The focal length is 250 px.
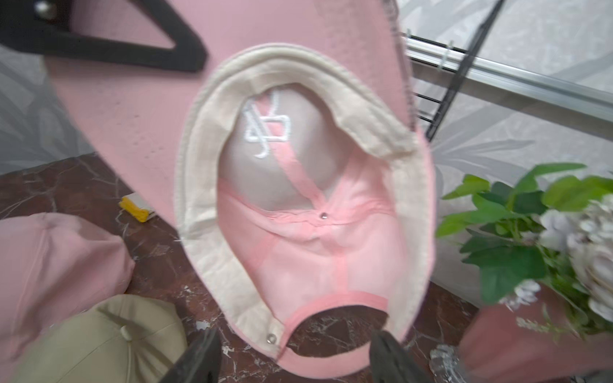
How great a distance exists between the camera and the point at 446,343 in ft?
1.457

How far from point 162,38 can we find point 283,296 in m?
0.192

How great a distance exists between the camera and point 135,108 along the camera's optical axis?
0.458 ft

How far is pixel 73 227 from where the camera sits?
30.7cm

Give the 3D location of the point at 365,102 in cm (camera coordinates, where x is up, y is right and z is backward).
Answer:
(4.5, 3.1, -13.6)

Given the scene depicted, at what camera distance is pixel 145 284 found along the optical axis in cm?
38.3

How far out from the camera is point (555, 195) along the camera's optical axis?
24.2 cm

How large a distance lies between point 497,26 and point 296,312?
19.79 inches

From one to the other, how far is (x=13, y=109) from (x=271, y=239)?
713 mm

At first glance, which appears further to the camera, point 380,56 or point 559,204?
point 559,204

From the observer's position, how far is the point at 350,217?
0.690 ft

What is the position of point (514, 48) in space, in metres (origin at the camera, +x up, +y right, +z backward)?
(0.210, 0.327, -0.412)

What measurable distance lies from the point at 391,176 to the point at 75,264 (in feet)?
1.218

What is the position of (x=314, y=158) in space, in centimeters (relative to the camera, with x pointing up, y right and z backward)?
(2.3, 0.6, -18.7)

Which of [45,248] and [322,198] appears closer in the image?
[322,198]

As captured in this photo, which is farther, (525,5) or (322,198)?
(525,5)

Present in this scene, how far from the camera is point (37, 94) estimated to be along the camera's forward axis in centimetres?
53.9

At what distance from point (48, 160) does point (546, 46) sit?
41.31 inches

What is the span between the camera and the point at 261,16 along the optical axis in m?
0.133

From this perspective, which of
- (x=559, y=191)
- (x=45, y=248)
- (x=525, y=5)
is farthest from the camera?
(x=525, y=5)

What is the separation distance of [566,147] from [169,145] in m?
0.580

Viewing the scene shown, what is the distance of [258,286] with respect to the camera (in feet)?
0.705

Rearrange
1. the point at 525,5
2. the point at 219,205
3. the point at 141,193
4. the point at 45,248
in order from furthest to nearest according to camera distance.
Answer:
the point at 525,5
the point at 45,248
the point at 219,205
the point at 141,193
